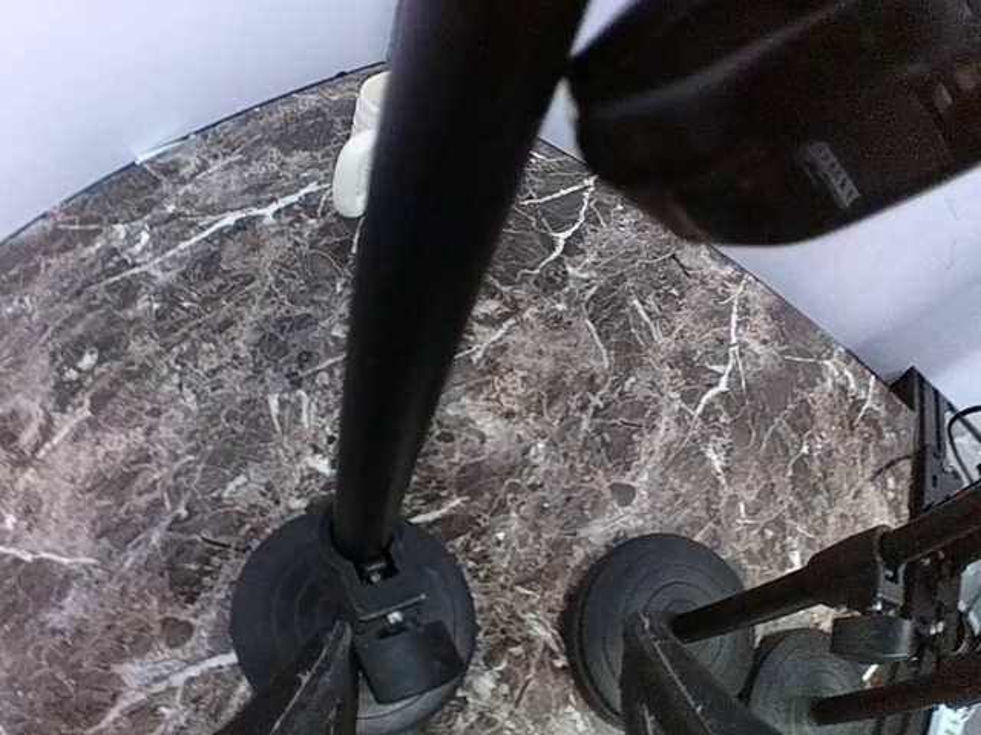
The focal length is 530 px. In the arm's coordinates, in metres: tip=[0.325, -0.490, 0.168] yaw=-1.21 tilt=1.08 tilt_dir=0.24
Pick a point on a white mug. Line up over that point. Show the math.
White mug: at (353, 169)
Spot straight below the gripper: (412, 684)
Gap right in the picture ≈ -0.066 m
Gap up in the picture ≈ 0.284 m
Picture right, in the arm's axes = (cos(yaw), sin(yaw)) = (cos(-1.21), sin(-1.21)) = (0.353, -0.936)
Picture up, in the arm's axes = (-sin(yaw), cos(yaw)) = (0.936, 0.353)
Move = gap right · picture right + gap up · picture up = -0.066 · (0.353, -0.936) + 0.284 · (0.936, 0.353) = (0.243, 0.162) m
Target = tip + move = (0.325, -0.490) + (0.243, 0.162) = (0.568, -0.328) m
Distance to move = √(0.243² + 0.162²) = 0.292 m
Lined up to begin with (within 0.02 m)? 0.292 ≥ 0.02, so no
